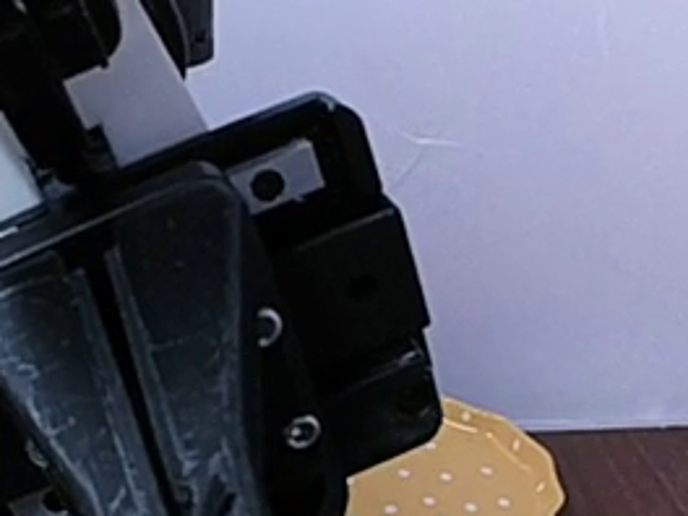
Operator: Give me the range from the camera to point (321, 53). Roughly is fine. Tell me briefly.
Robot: Measured from the camera, point (321, 53) is 25 inches away.
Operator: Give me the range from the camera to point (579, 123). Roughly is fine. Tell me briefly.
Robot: Measured from the camera, point (579, 123) is 26 inches away.
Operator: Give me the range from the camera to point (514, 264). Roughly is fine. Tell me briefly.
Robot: Measured from the camera, point (514, 264) is 28 inches away.
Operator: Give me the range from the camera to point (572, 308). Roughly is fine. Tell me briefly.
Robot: Measured from the camera, point (572, 308) is 29 inches away.
